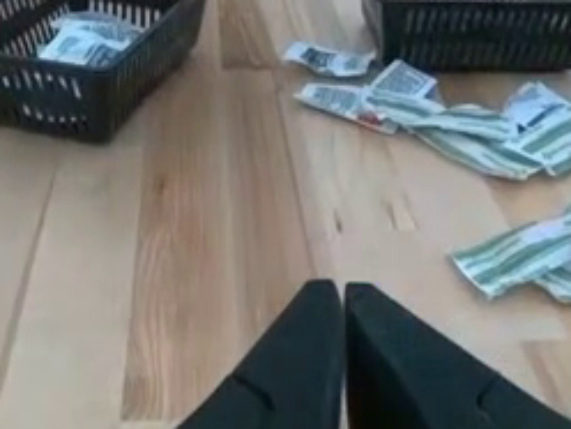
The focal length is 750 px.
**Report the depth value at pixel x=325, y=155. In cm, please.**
The camera sees pixel x=325, y=155 at a depth of 40.2cm.

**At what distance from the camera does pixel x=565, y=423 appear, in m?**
Pixel x=565, y=423 has a depth from the camera of 0.065m.

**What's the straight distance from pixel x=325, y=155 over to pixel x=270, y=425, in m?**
The direct distance between pixel x=325, y=155 and pixel x=270, y=425 works out to 0.343m.

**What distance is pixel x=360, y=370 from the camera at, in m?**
Relative to the camera, pixel x=360, y=370 sits at a depth of 0.088m.

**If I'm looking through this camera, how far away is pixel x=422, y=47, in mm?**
Relative to the camera, pixel x=422, y=47 sits at a depth of 467mm.

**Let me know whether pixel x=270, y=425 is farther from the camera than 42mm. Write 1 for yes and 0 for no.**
1

